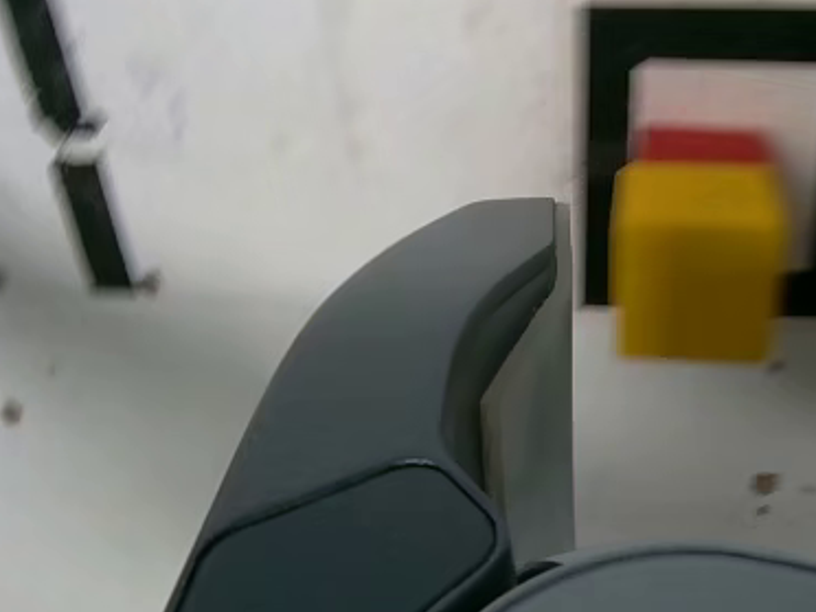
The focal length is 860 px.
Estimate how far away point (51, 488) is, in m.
0.39
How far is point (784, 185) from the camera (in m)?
0.28
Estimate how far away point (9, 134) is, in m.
0.30
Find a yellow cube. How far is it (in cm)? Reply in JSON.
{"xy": [700, 229], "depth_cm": 21.2}
